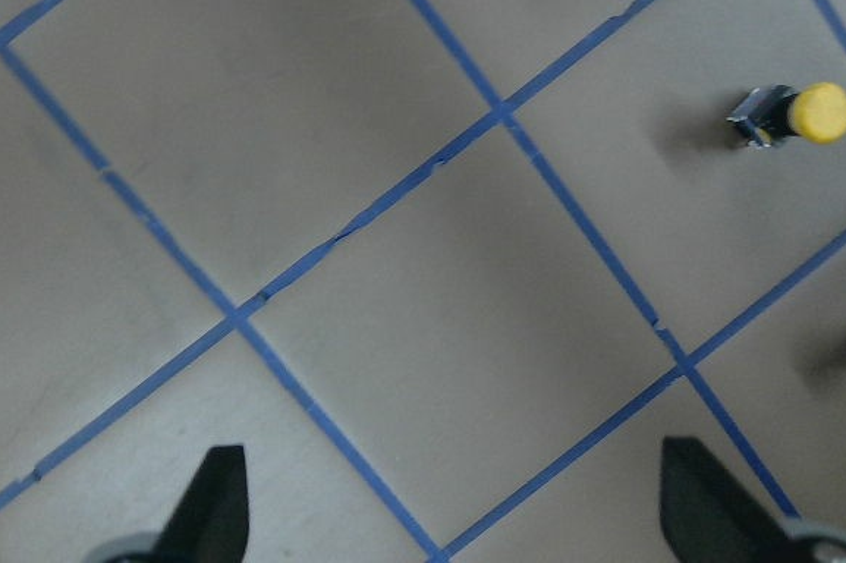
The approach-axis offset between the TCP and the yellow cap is 27.6 cm.
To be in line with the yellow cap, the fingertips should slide 25.1 cm right.
